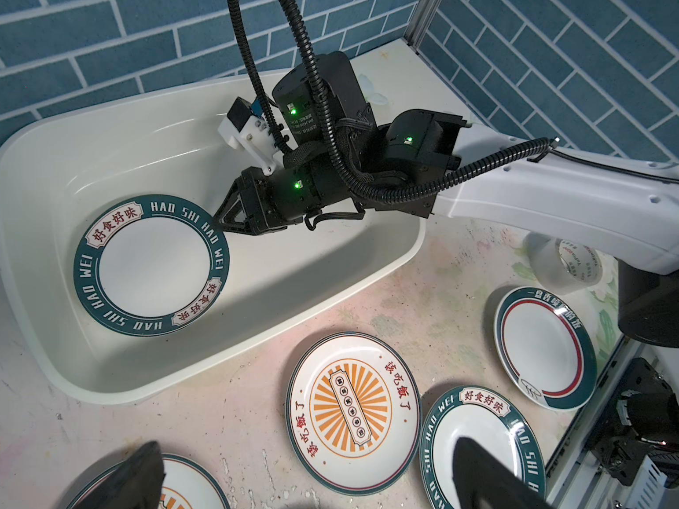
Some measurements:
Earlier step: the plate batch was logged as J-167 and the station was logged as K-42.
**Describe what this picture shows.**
A robot arm with a black gripper reaches over a white tub holding a plate with a teal rim, while more decorated plates lie on the stained surface beside it.

**Tell me how far into the scene the plastic bin near <114, 394> sits, measured from the camera. A rough figure will do. Reply in plain English.**
Somewhere near 23 centimetres.

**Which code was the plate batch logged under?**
The plate batch was logged under J-167.

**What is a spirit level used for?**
A spirit level is used to check whether a surface is perfectly horizontal or vertical.

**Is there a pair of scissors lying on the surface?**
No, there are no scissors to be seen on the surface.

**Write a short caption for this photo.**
A robot gripper works among patterned plates and a white tub.

**How far off is the green-lettered plate near <151, 265> from whoever took this picture? A rough figure will do. Reply in plain English.**
I'd say 36 centimetres.

